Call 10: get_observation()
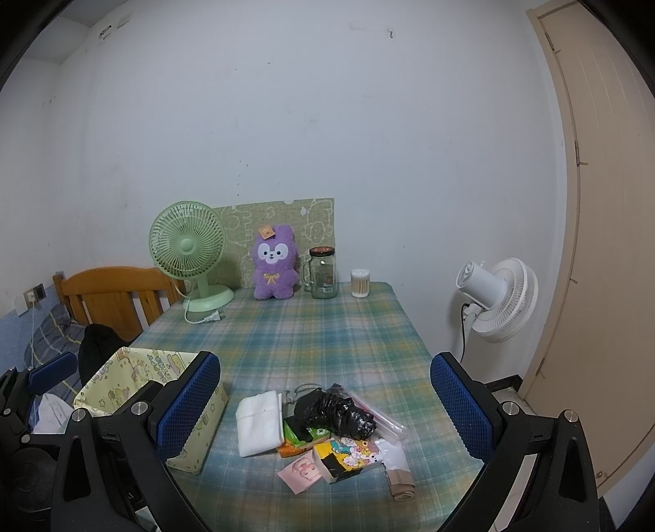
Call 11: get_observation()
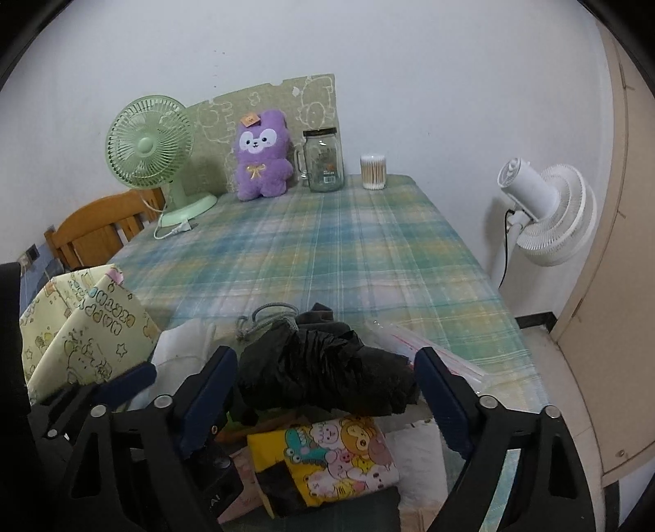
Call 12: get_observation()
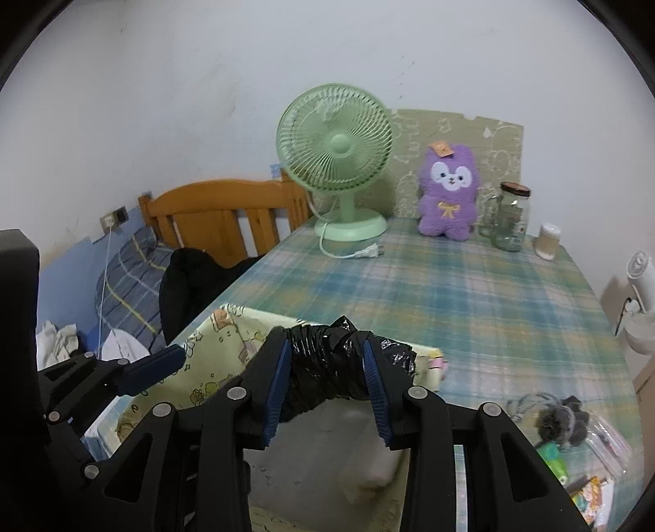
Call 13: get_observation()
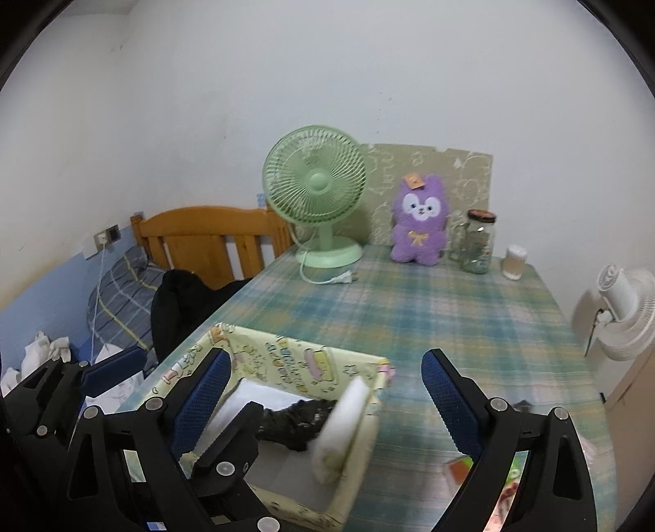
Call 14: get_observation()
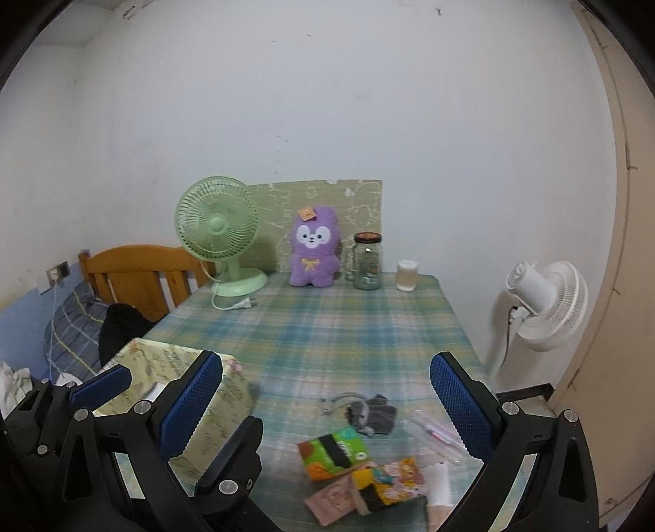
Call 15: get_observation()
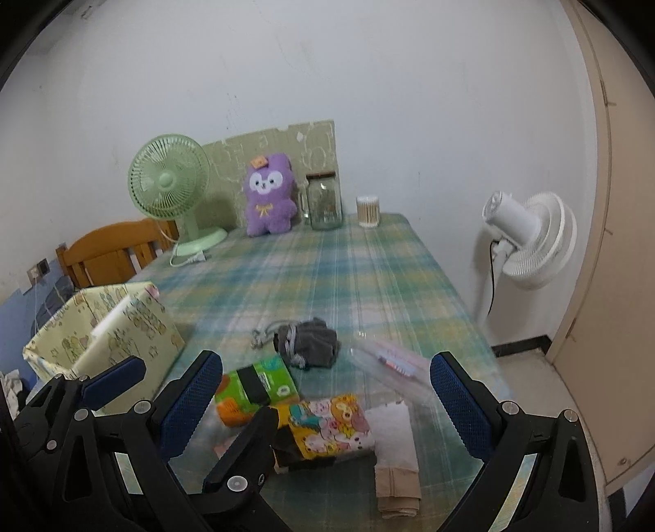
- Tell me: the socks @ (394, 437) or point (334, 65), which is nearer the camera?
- The closer one is the socks @ (394, 437).
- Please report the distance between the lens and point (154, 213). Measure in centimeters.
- I'd estimate 50.1 cm.
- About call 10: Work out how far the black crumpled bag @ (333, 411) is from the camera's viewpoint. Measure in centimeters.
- Close to 29.1 cm.
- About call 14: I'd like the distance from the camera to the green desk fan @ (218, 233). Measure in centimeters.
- Close to 55.1 cm.
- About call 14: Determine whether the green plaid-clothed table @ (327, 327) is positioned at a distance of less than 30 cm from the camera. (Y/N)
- N
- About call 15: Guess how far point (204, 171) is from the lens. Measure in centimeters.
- That's 52.0 cm.
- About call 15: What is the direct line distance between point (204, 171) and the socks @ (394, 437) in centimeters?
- I get 62.8 cm.
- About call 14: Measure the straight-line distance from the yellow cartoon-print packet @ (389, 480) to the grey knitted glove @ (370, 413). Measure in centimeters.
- It's about 9.4 cm.
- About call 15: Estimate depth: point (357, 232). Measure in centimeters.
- Approximately 57.7 cm.
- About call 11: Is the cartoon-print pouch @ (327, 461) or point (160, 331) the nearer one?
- Should be the cartoon-print pouch @ (327, 461).
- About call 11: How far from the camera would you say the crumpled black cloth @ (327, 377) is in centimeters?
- 13.2 cm from the camera.
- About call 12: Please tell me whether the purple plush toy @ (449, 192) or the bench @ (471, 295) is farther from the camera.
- It's the purple plush toy.
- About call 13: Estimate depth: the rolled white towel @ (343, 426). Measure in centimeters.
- About 16.1 cm.
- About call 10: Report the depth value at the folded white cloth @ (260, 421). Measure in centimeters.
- 28.4 cm, roughly.
